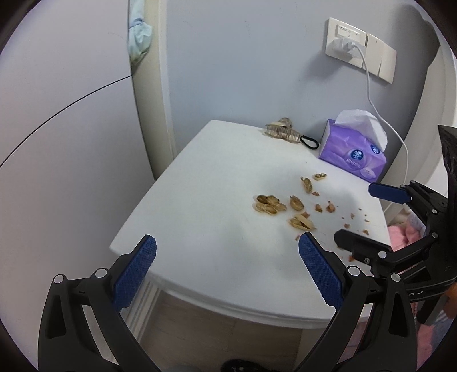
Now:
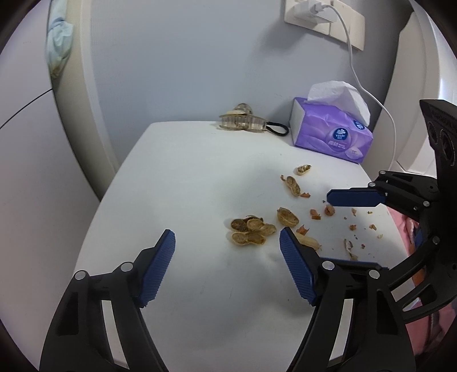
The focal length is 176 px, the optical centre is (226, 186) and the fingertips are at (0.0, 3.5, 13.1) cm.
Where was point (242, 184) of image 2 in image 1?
[271, 176]
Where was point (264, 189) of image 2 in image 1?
[286, 183]
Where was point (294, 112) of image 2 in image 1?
[326, 131]
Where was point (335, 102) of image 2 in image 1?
[358, 127]
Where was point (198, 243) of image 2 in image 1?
[232, 204]
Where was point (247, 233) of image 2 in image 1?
[266, 205]
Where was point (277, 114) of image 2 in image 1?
[312, 131]
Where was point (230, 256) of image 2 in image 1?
[251, 216]
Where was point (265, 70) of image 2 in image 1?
[306, 93]
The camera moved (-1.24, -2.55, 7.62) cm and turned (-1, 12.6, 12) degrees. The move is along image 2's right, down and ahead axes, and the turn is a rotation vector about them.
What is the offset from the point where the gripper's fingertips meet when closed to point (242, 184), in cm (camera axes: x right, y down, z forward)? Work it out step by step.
In image 1: (271, 176)
Lens distortion: small
Without the rotation = (271, 176) rotated by (1, -12.6, -12) degrees = (228, 168)
Shift in y = 168 - 184 = -16 px
Pixels from centre = 168 - 186 = -18 px
Depth = (focal length * move down - pixels from centre * move ahead) / shift = (176 * (-2.55) - (-18) * 7.62) / (-16) = (-448.8 - (-137.16)) / (-16) = -311.64 / (-16) = 19.5 cm
Right of the camera = (x - centre x) * depth / focal length = (242 - 226) * 19.5 / 176 = 1.8 cm
Down from the camera = (y - centre y) * depth / focal length = (184 - 186) * 19.5 / 176 = -0.2 cm
From the fingertips = (right, down, depth) - fingertips = (1.8, -0.2, 19.5) - (0.0, 3.5, 13.1) = (1.8, -3.7, 6.4) cm
Between the fingers? no
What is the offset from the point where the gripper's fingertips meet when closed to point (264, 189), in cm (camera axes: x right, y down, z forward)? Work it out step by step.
In image 1: (286, 183)
Lens distortion: too large to triangulate
Depth by eye: about 18.6 cm
Right of the camera = (x - centre x) * depth / focal length = (264 - 226) * 18.6 / 176 = 4.0 cm
Down from the camera = (y - centre y) * depth / focal length = (189 - 186) * 18.6 / 176 = 0.3 cm
From the fingertips = (right, down, depth) - fingertips = (4.0, 0.3, 18.6) - (0.0, 3.5, 13.1) = (4.0, -3.2, 5.5) cm
Between the fingers? no
